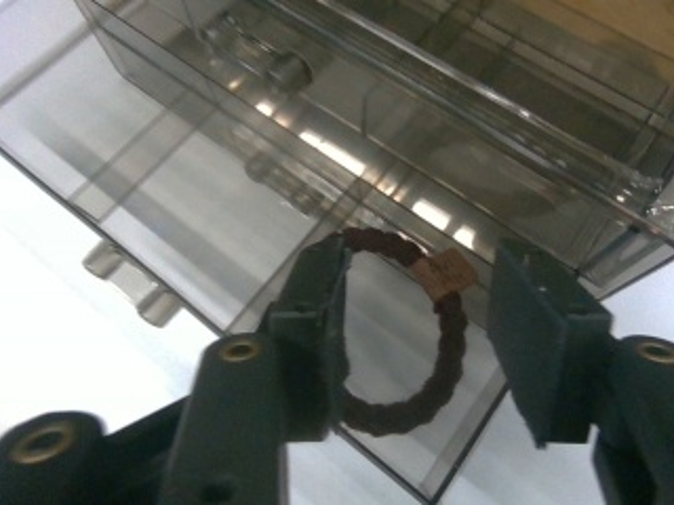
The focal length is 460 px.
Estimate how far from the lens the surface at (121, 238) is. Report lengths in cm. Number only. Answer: 20.8
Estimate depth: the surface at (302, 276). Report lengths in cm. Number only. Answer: 8.7
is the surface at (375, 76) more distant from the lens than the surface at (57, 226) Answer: No
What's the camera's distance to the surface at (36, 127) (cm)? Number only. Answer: 23.4
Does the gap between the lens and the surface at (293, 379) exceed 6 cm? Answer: Yes
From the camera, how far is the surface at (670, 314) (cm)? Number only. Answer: 18.2
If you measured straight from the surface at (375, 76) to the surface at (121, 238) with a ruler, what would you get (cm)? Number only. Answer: 14.5
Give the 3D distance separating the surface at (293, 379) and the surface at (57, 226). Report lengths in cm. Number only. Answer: 18.2
